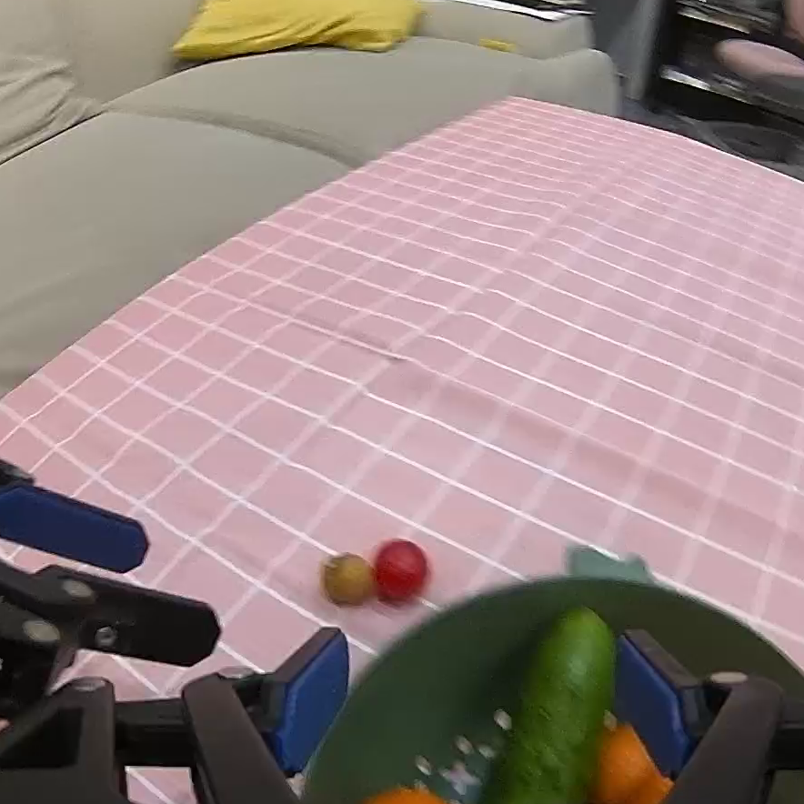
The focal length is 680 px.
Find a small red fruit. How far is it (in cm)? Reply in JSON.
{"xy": [400, 567], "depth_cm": 32.0}
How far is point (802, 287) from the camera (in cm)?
60.1
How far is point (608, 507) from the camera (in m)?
0.39
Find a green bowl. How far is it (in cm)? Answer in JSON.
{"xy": [420, 716], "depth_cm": 25.2}
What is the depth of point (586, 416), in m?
0.44
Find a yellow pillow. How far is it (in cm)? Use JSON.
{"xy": [278, 1], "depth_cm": 106.6}
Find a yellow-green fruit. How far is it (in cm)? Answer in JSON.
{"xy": [349, 584], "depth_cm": 31.5}
